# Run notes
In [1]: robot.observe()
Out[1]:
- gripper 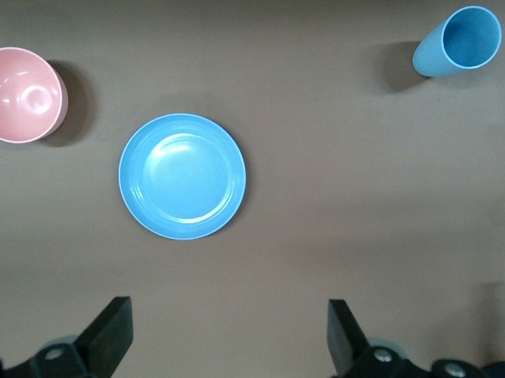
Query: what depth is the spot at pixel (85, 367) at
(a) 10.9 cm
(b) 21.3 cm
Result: (a) 10.9 cm
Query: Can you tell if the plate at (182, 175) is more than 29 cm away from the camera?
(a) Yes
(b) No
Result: (a) Yes
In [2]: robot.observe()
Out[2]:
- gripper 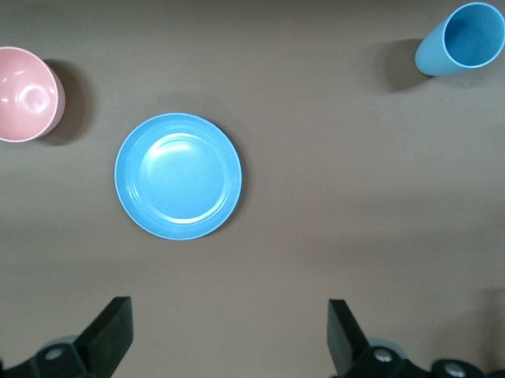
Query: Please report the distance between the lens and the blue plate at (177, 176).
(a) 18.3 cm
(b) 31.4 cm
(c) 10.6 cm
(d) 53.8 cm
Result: (d) 53.8 cm
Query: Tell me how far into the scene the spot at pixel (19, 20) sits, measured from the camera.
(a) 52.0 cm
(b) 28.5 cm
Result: (a) 52.0 cm
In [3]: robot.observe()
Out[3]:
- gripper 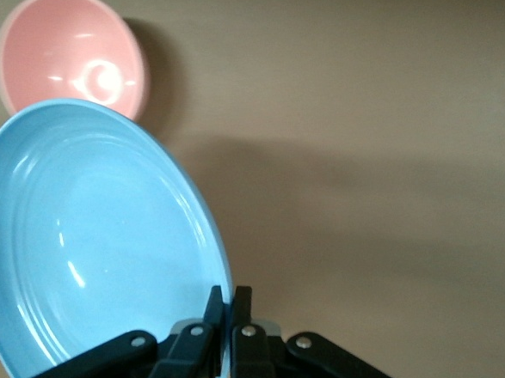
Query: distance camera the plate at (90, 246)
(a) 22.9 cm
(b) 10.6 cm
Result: (a) 22.9 cm
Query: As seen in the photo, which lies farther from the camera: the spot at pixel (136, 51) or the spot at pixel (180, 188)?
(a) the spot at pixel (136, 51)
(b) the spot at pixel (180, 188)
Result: (a) the spot at pixel (136, 51)
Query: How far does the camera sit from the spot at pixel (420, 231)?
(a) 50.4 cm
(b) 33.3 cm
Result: (b) 33.3 cm
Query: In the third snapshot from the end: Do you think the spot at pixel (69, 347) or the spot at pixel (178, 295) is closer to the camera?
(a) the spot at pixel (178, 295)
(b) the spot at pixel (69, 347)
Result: (b) the spot at pixel (69, 347)
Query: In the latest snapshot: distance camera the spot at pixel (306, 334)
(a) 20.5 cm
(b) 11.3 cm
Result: (b) 11.3 cm
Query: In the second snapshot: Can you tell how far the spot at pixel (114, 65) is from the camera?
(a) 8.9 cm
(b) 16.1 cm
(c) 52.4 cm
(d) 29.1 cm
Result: (c) 52.4 cm
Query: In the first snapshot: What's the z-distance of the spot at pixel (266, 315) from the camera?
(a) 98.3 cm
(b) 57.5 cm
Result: (b) 57.5 cm
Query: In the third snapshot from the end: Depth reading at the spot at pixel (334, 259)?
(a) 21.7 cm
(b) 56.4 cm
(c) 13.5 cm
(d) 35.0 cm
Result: (b) 56.4 cm
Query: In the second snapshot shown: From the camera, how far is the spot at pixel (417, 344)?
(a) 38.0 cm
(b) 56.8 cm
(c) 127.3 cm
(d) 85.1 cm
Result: (b) 56.8 cm
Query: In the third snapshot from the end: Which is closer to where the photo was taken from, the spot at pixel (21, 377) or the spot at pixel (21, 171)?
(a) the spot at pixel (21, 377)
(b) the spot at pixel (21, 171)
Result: (a) the spot at pixel (21, 377)
